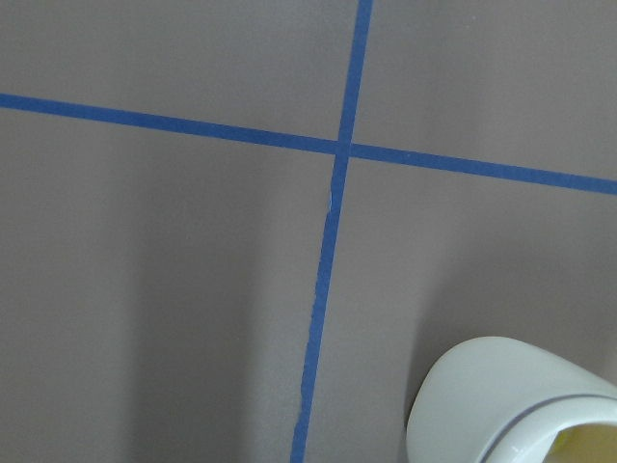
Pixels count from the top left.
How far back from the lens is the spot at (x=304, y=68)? about 31.8cm
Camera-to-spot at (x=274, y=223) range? about 32.4cm
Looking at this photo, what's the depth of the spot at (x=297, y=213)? about 32.3cm
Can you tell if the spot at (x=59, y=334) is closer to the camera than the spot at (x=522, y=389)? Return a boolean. false
